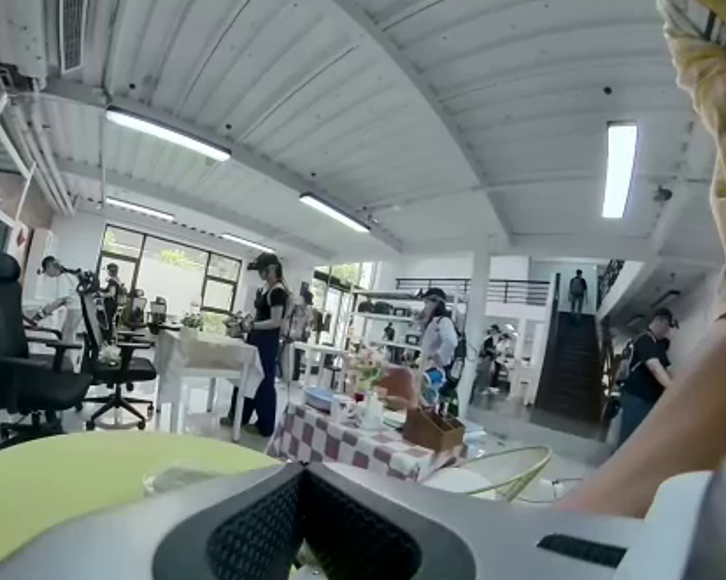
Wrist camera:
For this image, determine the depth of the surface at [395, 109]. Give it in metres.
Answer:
About 2.29 m.
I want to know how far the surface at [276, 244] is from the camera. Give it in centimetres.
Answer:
Depth: 538 cm.
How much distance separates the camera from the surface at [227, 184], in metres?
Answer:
Close to 3.76 m.
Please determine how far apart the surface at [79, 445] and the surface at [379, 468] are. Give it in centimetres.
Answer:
I get 82 cm.
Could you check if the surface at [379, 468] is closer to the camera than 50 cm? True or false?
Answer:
False.
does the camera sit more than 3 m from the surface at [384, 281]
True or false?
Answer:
True.
